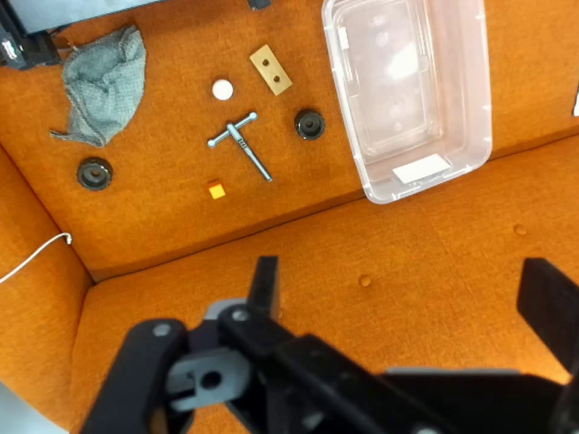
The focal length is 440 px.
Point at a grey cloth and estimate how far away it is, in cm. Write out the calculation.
Pixel: (104, 68)
Endpoints: (90, 144), (112, 32)
Size in pixels = √((112 - 90)² + (144 - 32)²) = 114 px
Actual size ≈ 19.9 cm
Distance from the camera = focal length × actual size / size in pixels = 440 × 19.9 / 114 = 76.8 cm
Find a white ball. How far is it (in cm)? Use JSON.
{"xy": [221, 86], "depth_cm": 79.8}
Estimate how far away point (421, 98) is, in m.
0.904
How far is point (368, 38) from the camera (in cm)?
82.5
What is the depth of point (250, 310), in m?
0.118
